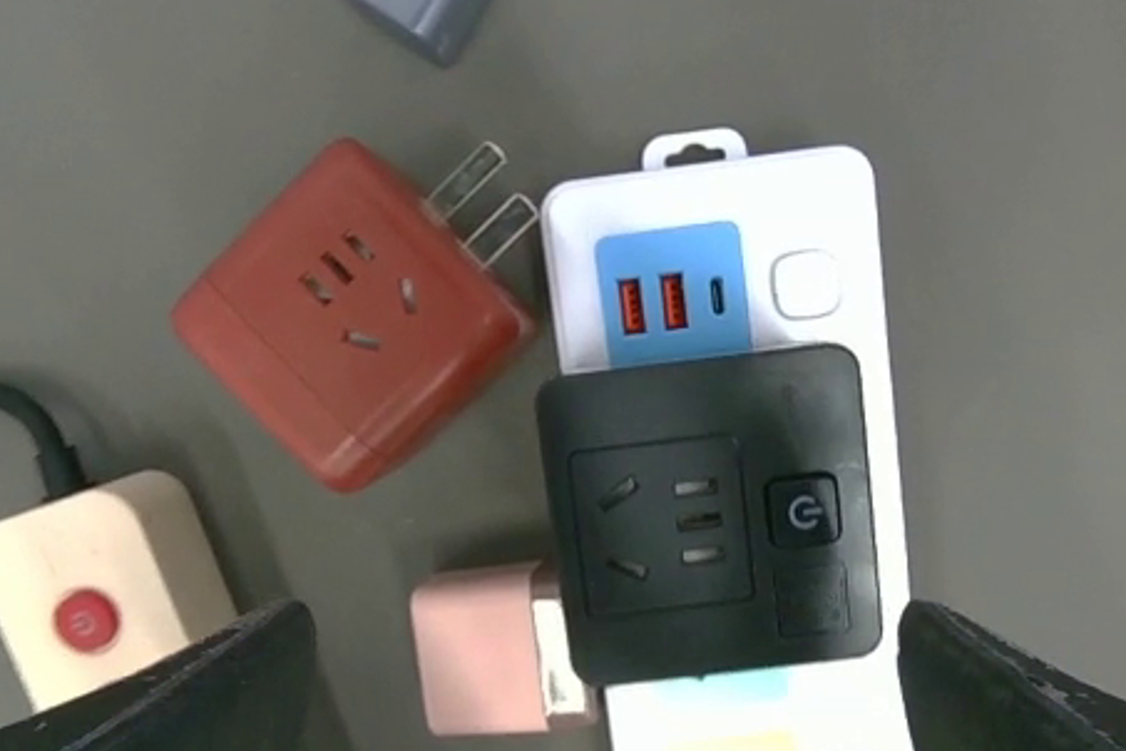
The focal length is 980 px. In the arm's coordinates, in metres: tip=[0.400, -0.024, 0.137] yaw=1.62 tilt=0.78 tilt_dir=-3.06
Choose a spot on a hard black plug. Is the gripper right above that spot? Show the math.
Hard black plug: at (702, 511)
Spot straight below the gripper: (611, 578)
Error right in the picture ≈ 0.017 m
Error up in the picture ≈ 0.013 m
Picture right, in the arm's axes = (cos(yaw), sin(yaw)) = (cos(1.62), sin(1.62)) = (-0.049, 0.999)
Picture up, in the arm's axes = (-sin(yaw), cos(yaw)) = (-0.999, -0.049)
Move = error right * picture right + error up * picture up = 0.017 * (-0.049, 0.999) + 0.013 * (-0.999, -0.049) = (-0.014, 0.016) m
Target = tip + move = (0.400, -0.024) + (-0.014, 0.016) = (0.386, -0.008) m
Length of the move = sqrt((-0.014)^2 + 0.016^2) = 0.021 m
Lined up (within 0.02 m)? 0.021 >= 0.02, so no
